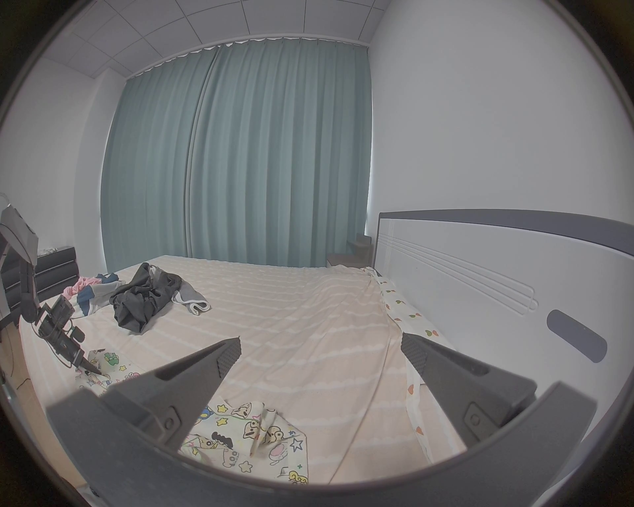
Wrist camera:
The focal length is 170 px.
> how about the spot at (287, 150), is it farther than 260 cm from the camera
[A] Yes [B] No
B
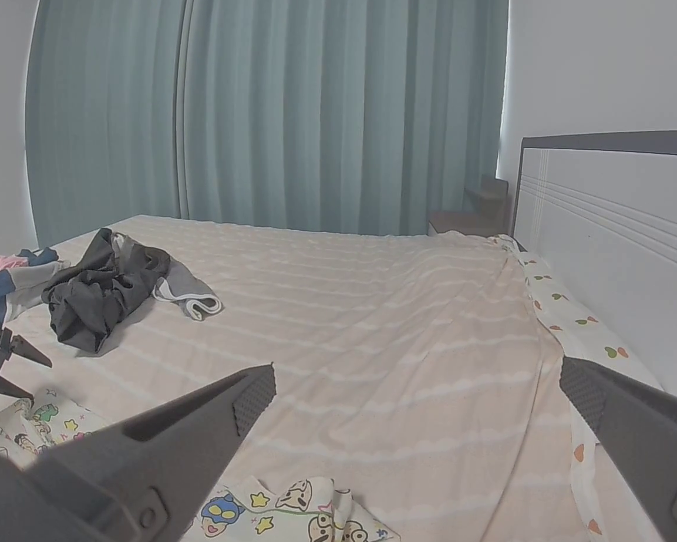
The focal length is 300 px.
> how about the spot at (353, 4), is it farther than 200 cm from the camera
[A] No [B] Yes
A
